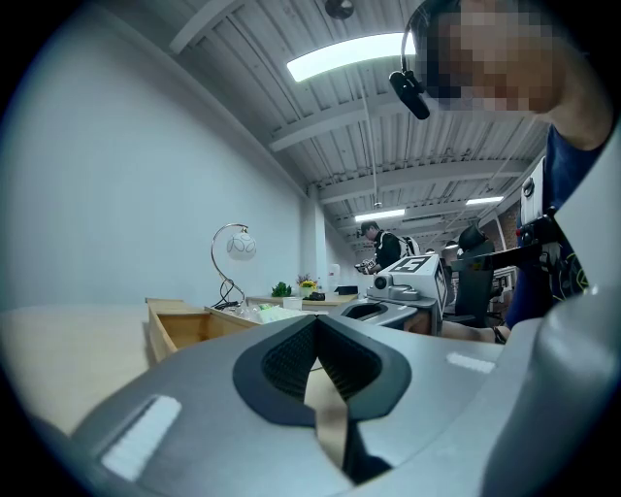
How much distance separates the camera from the spot at [264, 189]? Roughly is fine. Answer in a sentence. Answer: It's about 189cm away.
Check if the spot at [335, 235] is closer to camera than the spot at [380, 172]. Answer: No.
In this picture, how far from the camera is the spot at [339, 276]? Roughly is fine. Tell me briefly. Answer: Close to 317cm.
Looking at this photo, what's the depth of the spot at [243, 256]? Roughly is fine. Answer in a sentence. Answer: It's 59cm away.
Depth to the spot at [363, 126], please. Roughly is fine. Answer in a sentence. Answer: It's about 179cm away.
